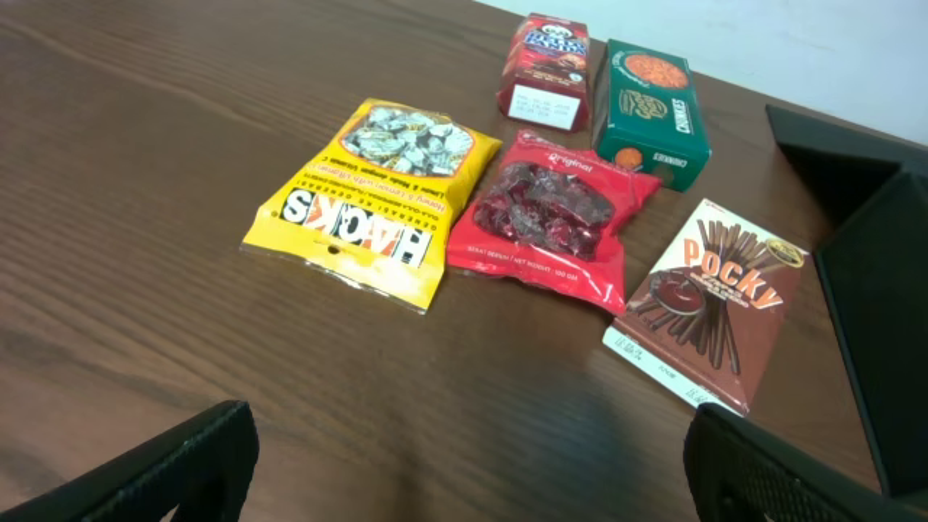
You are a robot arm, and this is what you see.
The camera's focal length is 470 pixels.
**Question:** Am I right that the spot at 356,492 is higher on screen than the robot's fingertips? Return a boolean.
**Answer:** False.

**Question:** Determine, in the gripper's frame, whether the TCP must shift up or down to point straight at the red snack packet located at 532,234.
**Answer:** Down.

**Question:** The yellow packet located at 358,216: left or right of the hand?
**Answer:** Left.

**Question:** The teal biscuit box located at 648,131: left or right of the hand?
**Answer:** Right.

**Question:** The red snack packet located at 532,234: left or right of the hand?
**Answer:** Right.

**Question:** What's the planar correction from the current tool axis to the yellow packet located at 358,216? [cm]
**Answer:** 6.2 cm left / 2.4 cm down.

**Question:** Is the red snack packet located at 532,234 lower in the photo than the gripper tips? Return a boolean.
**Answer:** False.

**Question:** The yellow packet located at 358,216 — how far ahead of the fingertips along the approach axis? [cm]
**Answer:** 18.4 cm.

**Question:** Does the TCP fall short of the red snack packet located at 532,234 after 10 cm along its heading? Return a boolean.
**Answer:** True

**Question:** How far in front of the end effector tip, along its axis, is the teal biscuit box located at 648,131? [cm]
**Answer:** 28.3 cm.

